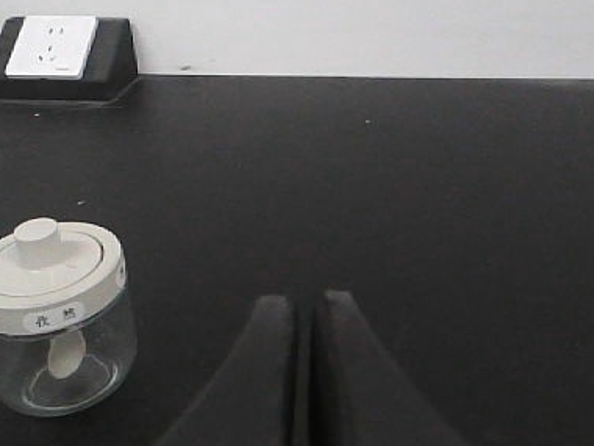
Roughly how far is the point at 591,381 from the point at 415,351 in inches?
3.81

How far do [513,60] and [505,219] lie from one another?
31.5cm

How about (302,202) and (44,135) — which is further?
(44,135)

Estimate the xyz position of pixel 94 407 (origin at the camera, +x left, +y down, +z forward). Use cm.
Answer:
(11.0, 10.0, 43.4)

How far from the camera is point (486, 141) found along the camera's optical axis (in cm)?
70.6

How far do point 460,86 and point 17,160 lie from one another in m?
0.456

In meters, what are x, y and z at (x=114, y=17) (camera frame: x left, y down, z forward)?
(0.209, -0.235, 0.872)

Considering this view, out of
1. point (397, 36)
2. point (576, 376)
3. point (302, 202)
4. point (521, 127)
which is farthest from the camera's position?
point (397, 36)

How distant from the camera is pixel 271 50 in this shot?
2.852ft

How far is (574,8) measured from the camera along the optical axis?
797mm

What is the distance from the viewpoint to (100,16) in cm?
87.8

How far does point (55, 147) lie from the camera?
2.404ft

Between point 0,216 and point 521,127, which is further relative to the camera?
point 521,127

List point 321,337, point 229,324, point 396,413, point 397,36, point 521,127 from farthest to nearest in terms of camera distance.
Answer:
1. point 397,36
2. point 521,127
3. point 229,324
4. point 321,337
5. point 396,413

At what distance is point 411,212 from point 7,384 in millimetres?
318

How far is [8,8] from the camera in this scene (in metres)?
0.891

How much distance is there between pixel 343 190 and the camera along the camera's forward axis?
0.638 meters

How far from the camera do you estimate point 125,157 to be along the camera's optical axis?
2.326ft

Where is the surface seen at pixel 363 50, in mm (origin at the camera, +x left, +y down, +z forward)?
(-75, -193, 854)

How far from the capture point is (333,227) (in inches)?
23.04

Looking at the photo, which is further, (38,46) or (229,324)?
(38,46)

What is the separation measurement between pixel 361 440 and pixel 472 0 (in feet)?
2.600

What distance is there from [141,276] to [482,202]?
269 mm
